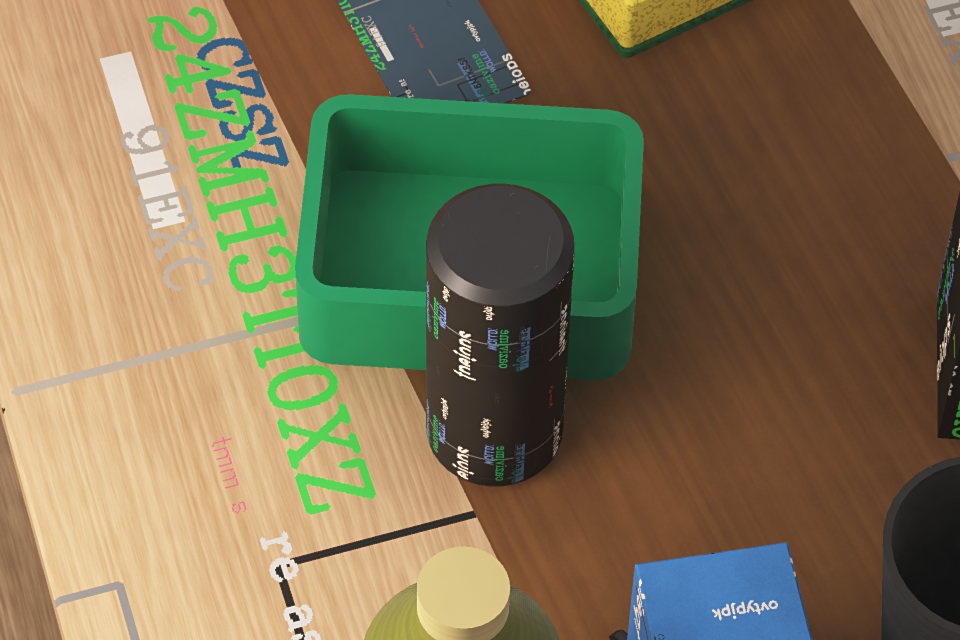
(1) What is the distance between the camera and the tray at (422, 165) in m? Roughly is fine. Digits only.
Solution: 1.4
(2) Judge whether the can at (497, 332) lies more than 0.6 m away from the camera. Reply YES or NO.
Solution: YES
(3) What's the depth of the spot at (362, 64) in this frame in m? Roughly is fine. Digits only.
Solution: 1.4
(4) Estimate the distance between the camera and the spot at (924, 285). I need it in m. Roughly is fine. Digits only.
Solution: 1.4
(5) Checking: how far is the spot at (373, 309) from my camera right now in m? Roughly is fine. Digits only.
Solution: 1.3
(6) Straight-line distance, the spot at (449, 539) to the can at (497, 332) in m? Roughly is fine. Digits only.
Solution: 0.1
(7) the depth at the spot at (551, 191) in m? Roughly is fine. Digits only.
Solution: 1.4
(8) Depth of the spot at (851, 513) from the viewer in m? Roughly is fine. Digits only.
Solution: 1.3
